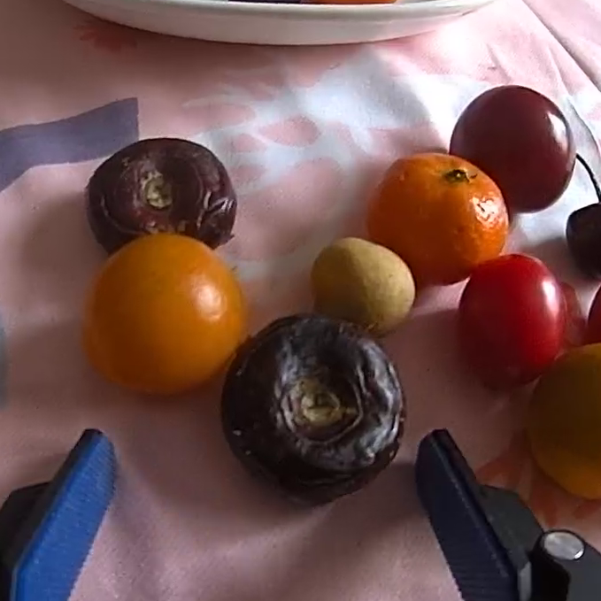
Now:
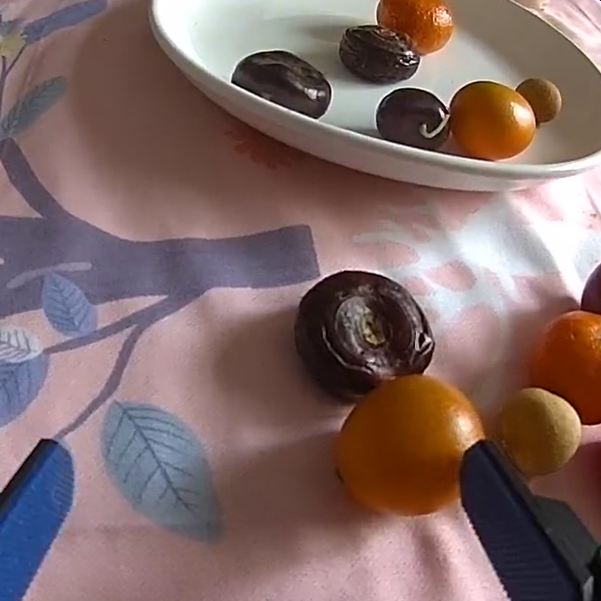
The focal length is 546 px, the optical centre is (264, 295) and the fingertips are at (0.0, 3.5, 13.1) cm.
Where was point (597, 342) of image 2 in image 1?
[435, 181]
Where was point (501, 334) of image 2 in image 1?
[342, 187]
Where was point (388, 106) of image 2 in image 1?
out of view
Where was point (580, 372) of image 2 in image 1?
[411, 216]
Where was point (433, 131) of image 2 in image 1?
out of view
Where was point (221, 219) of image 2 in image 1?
[54, 104]
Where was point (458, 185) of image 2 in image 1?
[308, 38]
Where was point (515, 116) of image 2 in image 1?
out of view
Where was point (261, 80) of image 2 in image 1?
out of view
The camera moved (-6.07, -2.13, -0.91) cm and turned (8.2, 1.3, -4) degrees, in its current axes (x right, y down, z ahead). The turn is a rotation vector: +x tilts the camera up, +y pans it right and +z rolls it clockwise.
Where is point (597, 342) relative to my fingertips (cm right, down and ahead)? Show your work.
Same point in image 1: (435, 181)
Lens distortion: too large to triangulate
Estimated depth ~ 14.4 cm
Right of the camera ~ 10.2 cm
Down from the camera ~ 1.5 cm
Offset = (right, down, depth) - fingertips = (10.2, 1.5, 14.4) - (0.0, 3.5, 13.1) = (10.2, -2.0, 1.3) cm
Between the fingers? no
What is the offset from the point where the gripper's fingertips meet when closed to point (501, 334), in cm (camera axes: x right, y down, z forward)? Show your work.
Same point in image 1: (342, 187)
Lens distortion: too large to triangulate
Estimated depth ~ 17.6 cm
Right of the camera ~ 8.2 cm
Down from the camera ~ 1.3 cm
Offset = (right, down, depth) - fingertips = (8.2, 1.3, 17.6) - (0.0, 3.5, 13.1) = (8.2, -2.2, 4.5) cm
Between the fingers? no
